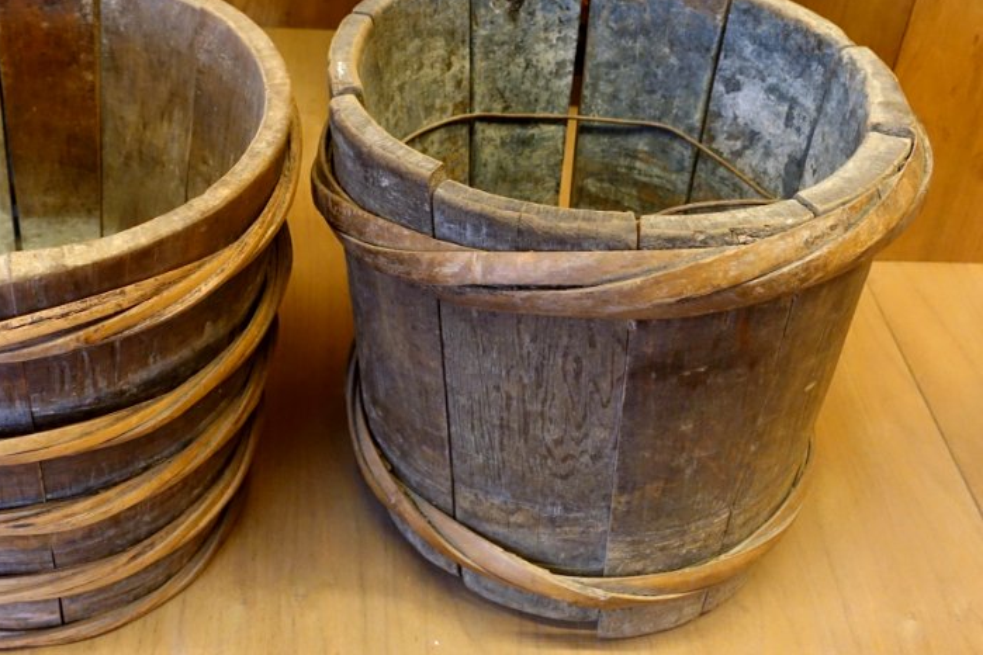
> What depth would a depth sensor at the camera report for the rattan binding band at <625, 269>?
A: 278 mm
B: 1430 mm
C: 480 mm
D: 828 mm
D
